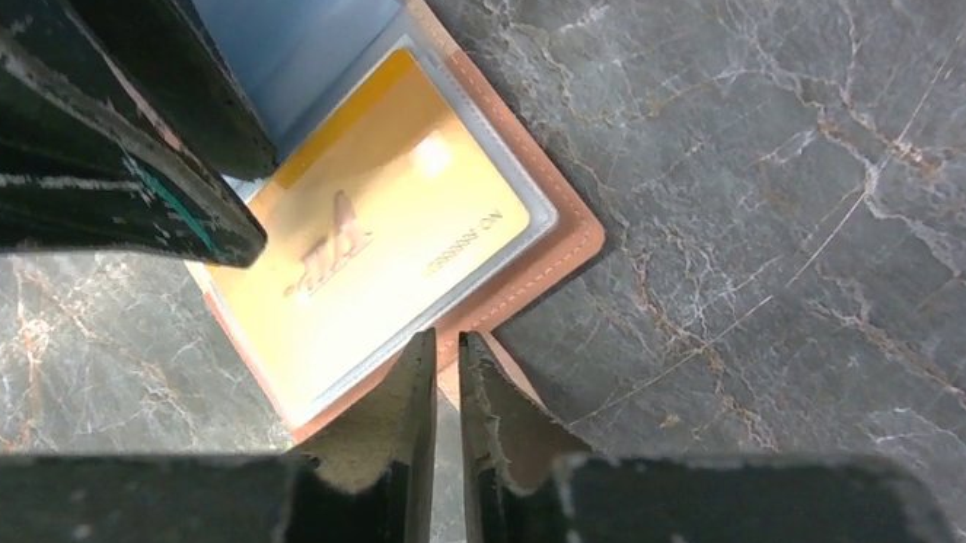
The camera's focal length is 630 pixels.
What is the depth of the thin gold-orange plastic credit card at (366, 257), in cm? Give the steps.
Real size ≈ 5.3 cm
Endpoints: (284, 165), (419, 315)
Size in pixels = √((419 - 284)² + (315 - 165)²) = 202 px
Distance from the camera = focal length · real size / size in pixels = 630 · 5.3 / 202 = 16.5 cm
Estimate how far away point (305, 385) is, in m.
0.174
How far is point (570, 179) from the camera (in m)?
0.155
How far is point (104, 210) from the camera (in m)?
0.129
